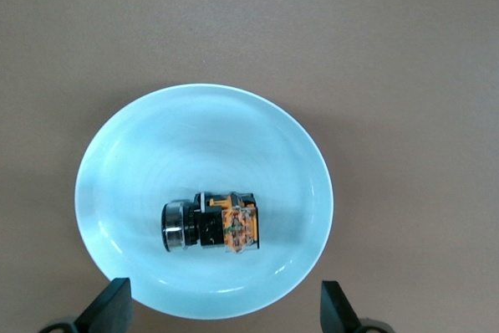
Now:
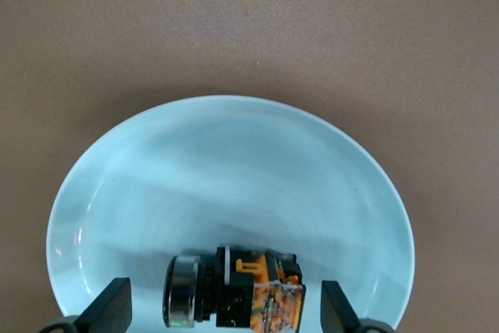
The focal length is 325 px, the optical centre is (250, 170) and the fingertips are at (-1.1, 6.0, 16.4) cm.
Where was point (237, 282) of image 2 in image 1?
[210, 210]
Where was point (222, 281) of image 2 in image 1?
[200, 210]
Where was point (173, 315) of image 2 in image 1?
[170, 242]
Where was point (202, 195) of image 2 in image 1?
[181, 158]
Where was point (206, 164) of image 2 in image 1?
[179, 136]
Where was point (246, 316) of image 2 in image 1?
[220, 234]
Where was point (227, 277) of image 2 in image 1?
[203, 208]
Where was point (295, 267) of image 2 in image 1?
[251, 199]
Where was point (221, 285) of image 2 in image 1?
[199, 213]
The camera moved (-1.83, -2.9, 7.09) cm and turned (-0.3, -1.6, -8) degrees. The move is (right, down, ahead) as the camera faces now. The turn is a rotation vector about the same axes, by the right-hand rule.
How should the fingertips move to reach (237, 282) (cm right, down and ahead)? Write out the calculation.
In image 1: (210, 210)
Lens distortion: small
With the camera's turn undone = (210, 210) rotated by (0.3, 1.6, 8) degrees = (214, 203)
Disparity in y = 203 - 282 = -79 px
Pixels from centre = 203 - 170 = 33 px
Depth = (focal length × move down - pixels from centre × move ahead) / disparity = (325 × (-2.9) - 33 × 7.09) / (-79) = (-942.5 - 233.97) / (-79) = -1176.47 / (-79) = 14.9 cm
Right of the camera = (x - centre x) × depth / focal length = (237 - 250) × 14.9 / 325 = -0.6 cm
Down from the camera = (y - centre y) × depth / focal length = (282 - 170) × 14.9 / 325 = 5.1 cm
From the fingertips = (right, down, depth) - fingertips = (-0.6, 5.1, 14.9) - (-1.1, 6.0, 16.4) = (0.5, -0.9, -1.5) cm
Between the fingers? yes
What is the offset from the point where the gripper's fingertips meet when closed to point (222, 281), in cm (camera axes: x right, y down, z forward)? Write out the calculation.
In image 1: (200, 210)
Lens distortion: small
With the camera's turn undone = (200, 210) rotated by (0.3, 1.6, 8) degrees = (204, 201)
Disparity in y = 201 - 281 = -80 px
Pixels from centre = 201 - 170 = 31 px
Depth = (focal length × move down - pixels from centre × move ahead) / disparity = (325 × (-2.9) - 31 × 7.09) / (-80) = (-942.5 - 219.79) / (-80) = -1162.29 / (-80) = 14.5 cm
Right of the camera = (x - centre x) × depth / focal length = (222 - 250) × 14.5 / 325 = -1.2 cm
Down from the camera = (y - centre y) × depth / focal length = (281 - 170) × 14.5 / 325 = 5.0 cm
From the fingertips = (right, down, depth) - fingertips = (-1.2, 5.0, 14.5) - (-1.1, 6.0, 16.4) = (-0.1, -1.0, -1.9) cm
Between the fingers? maybe
